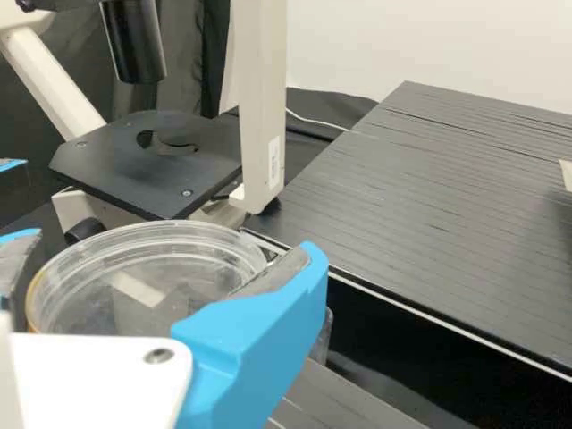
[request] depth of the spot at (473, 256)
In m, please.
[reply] 0.376 metres
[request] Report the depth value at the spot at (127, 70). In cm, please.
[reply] 40.2 centimetres
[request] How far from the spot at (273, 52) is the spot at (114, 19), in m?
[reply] 0.171 metres
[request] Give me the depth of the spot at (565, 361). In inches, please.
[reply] 11.3 inches
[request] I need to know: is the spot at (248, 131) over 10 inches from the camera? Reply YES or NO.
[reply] YES
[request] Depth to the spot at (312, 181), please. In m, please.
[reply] 0.464 metres
